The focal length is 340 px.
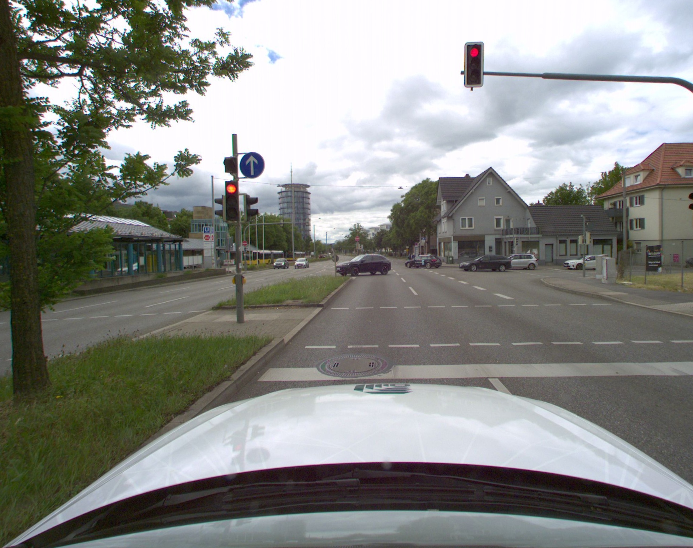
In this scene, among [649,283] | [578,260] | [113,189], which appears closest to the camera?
[113,189]

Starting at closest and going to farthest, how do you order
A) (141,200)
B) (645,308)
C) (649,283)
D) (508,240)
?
(141,200) → (645,308) → (649,283) → (508,240)

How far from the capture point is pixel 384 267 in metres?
26.1

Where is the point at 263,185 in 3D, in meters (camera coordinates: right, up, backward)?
(-1.88, 2.04, -8.12)

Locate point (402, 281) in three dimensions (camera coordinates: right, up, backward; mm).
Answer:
(3192, -399, -18709)

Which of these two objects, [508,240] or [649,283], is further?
[508,240]

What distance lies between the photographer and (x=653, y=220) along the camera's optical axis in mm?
36934

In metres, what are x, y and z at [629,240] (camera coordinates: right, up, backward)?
(35.86, 4.05, -39.91)

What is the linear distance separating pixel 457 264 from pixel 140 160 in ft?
129

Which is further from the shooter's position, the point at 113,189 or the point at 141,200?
the point at 113,189

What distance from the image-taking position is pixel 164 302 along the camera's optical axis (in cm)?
1369

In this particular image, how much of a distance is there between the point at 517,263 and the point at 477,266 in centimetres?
596

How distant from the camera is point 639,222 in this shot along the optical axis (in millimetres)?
39517

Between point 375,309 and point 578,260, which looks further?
point 578,260

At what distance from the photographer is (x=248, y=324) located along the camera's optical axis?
7.90 m

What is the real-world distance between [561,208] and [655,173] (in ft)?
38.5

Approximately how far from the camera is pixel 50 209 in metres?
3.59

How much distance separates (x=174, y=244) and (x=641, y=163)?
53.9m

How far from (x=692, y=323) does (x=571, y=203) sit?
157 ft

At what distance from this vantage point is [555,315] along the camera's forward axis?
26.3ft

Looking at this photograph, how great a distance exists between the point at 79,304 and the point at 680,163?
184 feet

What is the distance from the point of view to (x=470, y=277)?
21.7 metres

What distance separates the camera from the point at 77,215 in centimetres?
372
